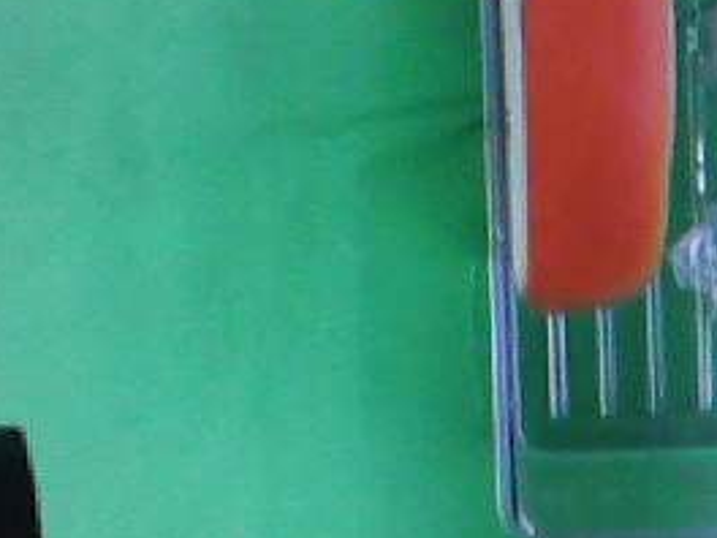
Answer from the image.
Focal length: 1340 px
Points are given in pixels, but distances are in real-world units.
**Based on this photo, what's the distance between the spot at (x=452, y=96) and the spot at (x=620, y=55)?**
0.119 metres

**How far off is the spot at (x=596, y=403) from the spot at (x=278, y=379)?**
0.071 metres

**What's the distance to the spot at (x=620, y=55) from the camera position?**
0.177 metres

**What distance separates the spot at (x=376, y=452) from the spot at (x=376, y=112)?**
0.076 metres

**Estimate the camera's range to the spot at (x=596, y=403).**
0.301 metres

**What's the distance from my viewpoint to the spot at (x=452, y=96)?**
0.295 metres

